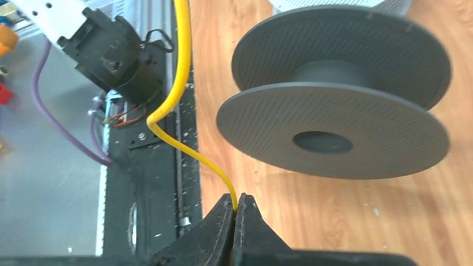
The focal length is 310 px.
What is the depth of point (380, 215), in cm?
33.9
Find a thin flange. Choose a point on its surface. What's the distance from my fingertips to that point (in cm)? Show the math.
Where the fingertips would meet: at (233, 202), depth ≈ 14.9 cm
Thin flange: at (381, 140), depth ≈ 24.3 cm
Ahead = object depth − fingertip depth = 24.3 − 14.9 = 9.4 cm
Right of the fingertips ≈ 11.3 cm
Down from the fingertips ≈ -3.8 cm
Total distance = √(ahead² + right² + down²) = √(9.4² + 11.3² + (-3.8)²) = 15.2 cm
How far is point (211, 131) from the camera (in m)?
0.447
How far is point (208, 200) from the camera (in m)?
0.413
